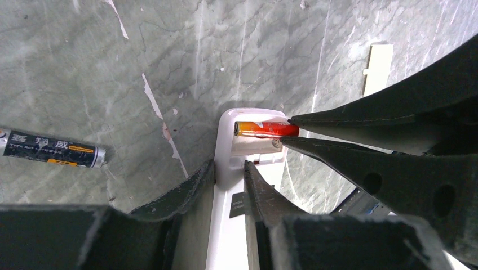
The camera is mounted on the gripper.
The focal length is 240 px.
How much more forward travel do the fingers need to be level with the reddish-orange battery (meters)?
Close to 0.017 m.
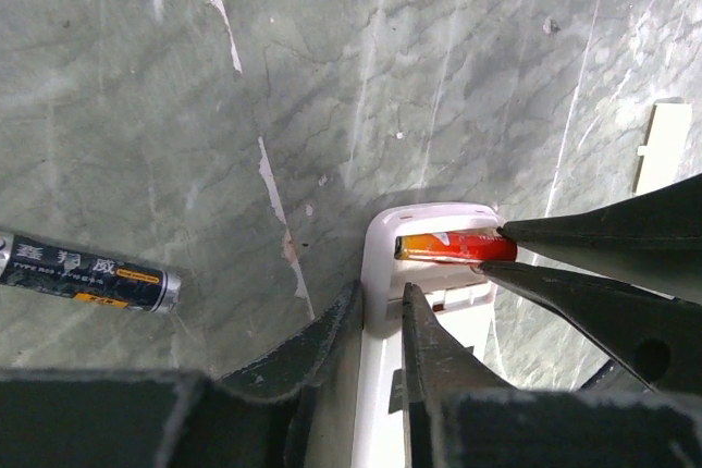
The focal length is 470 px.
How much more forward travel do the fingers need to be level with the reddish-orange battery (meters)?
Close to 0.011 m.
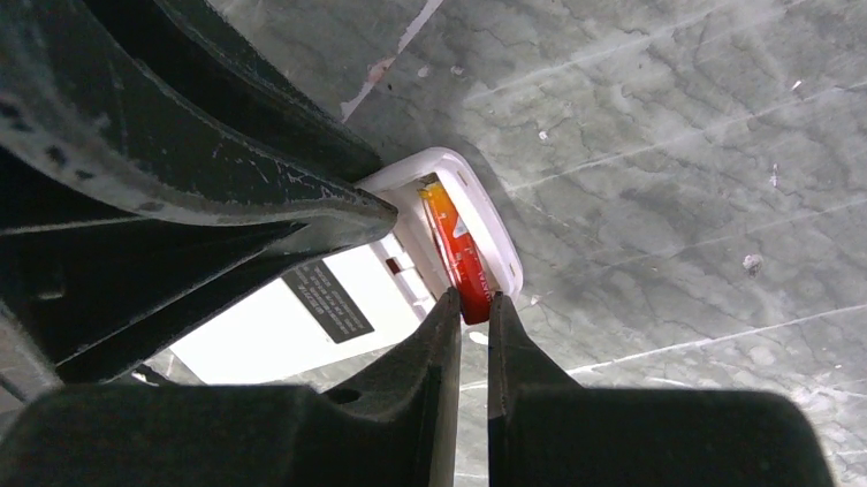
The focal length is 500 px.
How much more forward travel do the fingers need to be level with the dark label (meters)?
Close to 0.012 m.
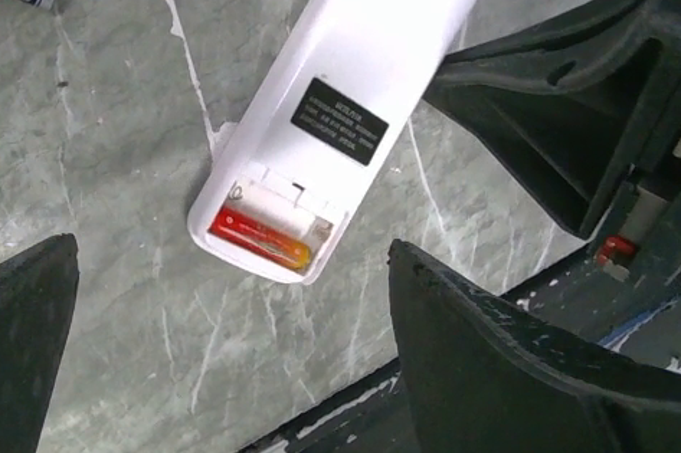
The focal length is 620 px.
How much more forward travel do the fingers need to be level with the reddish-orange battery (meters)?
Close to 0.040 m.
